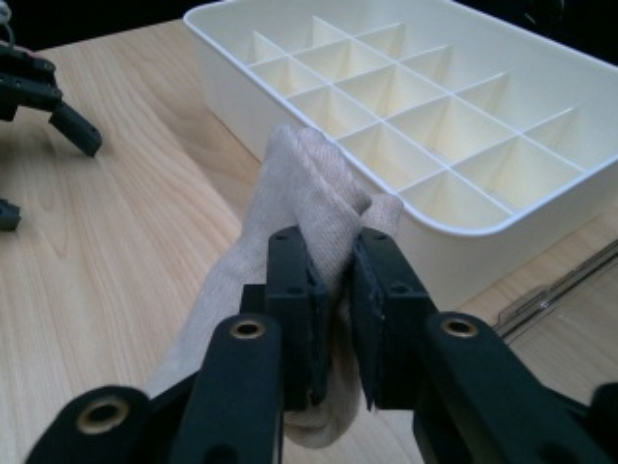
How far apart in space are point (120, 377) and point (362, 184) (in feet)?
0.497

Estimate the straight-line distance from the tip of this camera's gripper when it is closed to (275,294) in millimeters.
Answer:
39

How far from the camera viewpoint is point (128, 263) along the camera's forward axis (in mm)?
251

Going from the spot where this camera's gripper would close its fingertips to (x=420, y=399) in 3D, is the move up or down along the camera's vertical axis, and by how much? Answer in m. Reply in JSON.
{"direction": "down", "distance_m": 0.023}

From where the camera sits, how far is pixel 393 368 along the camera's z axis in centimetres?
7.7

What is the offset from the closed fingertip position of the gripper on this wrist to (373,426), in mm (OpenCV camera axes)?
(25, 82, 79)

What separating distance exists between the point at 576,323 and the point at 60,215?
1.054 feet

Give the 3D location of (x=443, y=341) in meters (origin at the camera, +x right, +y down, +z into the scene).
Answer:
(0.021, 0.017, 0.066)

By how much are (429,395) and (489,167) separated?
244 mm

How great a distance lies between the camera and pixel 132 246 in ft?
0.855

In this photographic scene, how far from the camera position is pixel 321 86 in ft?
0.999

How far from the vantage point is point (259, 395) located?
0.055 m

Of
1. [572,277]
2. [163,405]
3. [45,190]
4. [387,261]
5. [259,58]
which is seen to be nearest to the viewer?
[163,405]

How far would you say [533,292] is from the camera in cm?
24.3

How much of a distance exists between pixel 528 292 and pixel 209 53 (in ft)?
0.851

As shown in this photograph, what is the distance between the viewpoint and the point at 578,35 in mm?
1916

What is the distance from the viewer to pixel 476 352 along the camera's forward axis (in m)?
0.063

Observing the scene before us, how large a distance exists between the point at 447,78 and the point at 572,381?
267 mm

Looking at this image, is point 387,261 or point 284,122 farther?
point 284,122

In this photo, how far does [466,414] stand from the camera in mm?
55

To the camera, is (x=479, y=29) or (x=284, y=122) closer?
(x=284, y=122)

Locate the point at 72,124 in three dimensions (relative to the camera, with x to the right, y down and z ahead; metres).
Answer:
(-0.176, -0.080, 0.303)

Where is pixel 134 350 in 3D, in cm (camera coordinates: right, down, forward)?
(-9.0, 6.1, 21.3)

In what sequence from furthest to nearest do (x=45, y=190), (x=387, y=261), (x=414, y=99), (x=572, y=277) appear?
1. (x=414, y=99)
2. (x=45, y=190)
3. (x=572, y=277)
4. (x=387, y=261)

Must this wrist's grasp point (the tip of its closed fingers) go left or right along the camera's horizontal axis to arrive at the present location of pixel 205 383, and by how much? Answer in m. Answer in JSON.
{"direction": "left", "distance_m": 0.018}

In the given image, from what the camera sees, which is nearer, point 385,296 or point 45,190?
point 385,296

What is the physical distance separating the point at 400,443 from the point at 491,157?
0.605 feet
